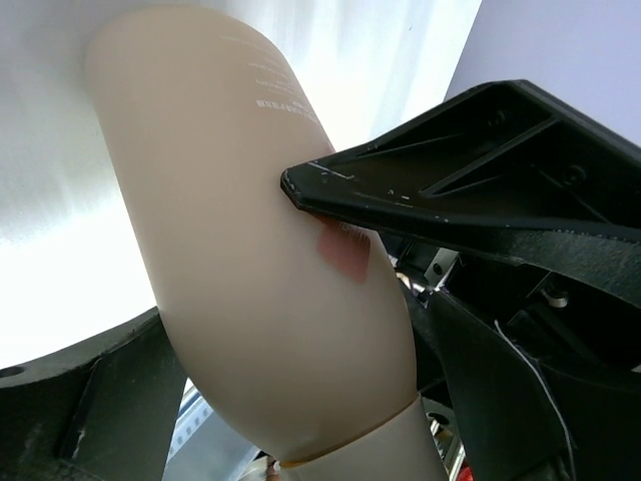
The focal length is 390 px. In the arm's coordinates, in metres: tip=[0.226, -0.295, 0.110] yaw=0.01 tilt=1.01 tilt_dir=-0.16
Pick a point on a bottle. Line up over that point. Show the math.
Bottle: at (250, 251)
Where the gripper would land: (140, 188)
Gap right in the image ~ -0.023 m (measured parallel to the ground, though from here the point appears right of the landing spot)
Gap up in the image ~ 0.062 m (measured parallel to the ground, though from here the point appears below the landing spot)
Image right, in the arm's axes = (cos(yaw), sin(yaw)) = (cos(0.01), sin(0.01)) = (1.000, 0.010)
Image up, in the arm's axes = (-sin(yaw), cos(yaw)) = (-0.010, 1.000)
Move = gap right * image right + gap up * image up = -0.023 * (1.000, 0.010) + 0.062 * (-0.010, 1.000) = (-0.024, 0.062) m
Target = tip + move = (0.226, -0.295) + (-0.024, 0.062) = (0.202, -0.233) m
Distance to move = sqrt((-0.024)**2 + 0.062**2) = 0.066 m
Lined up before moving (within 0.02 m)? 0.066 >= 0.02, so no
